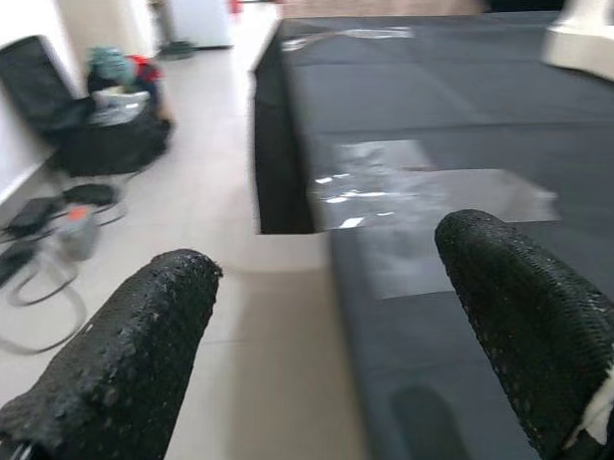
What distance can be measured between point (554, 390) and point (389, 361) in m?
0.080

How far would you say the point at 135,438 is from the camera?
0.212ft

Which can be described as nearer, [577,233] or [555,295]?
[555,295]

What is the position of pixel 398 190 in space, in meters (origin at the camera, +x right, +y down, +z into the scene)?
(0.053, -0.022, 0.232)

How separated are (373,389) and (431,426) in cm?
2.1

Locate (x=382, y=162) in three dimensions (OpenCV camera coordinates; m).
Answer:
(0.049, -0.043, 0.263)

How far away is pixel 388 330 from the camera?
15.1 cm

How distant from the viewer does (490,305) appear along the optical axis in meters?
0.080

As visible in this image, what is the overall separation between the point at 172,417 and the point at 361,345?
0.276 ft

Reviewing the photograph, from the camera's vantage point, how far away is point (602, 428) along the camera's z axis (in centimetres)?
5.8

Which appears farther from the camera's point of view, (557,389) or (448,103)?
(448,103)

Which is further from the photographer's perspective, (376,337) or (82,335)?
(376,337)

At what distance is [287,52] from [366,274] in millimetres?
459

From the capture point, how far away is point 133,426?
64 millimetres

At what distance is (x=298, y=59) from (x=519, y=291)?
19.04 inches

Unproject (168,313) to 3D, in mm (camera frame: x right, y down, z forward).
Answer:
(-25, 15, 76)

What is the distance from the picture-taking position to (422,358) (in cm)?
14.0

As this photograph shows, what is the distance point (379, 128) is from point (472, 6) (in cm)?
100.6

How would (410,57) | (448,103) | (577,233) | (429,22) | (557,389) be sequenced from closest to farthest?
(557,389) → (577,233) → (448,103) → (410,57) → (429,22)

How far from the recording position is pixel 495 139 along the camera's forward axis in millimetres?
291

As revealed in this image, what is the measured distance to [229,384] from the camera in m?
0.942

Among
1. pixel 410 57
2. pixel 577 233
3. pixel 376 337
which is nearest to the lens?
pixel 376 337

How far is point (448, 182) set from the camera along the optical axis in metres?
0.238
